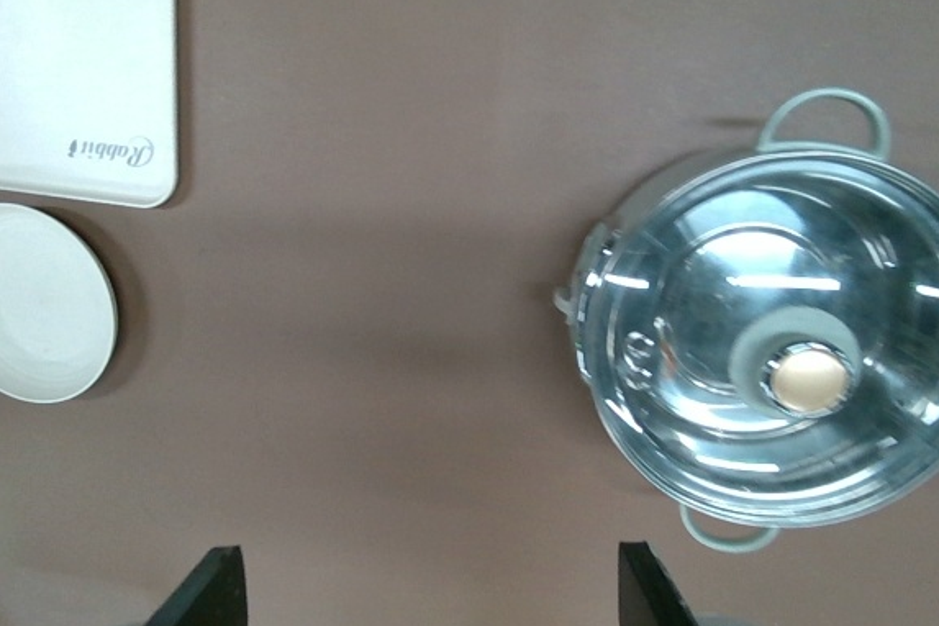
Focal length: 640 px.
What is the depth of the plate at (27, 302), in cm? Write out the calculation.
Physical size ~ 19.6 cm
Edges: (31, 208), (31, 402)
Size in the image = 402 - 208 = 194 px
Distance from the camera = focal length * physical size / size in the image = 640 * 19.6 / 194 = 64.7 cm
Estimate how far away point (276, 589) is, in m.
0.669
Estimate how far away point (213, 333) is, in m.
0.609
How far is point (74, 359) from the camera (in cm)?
64.2
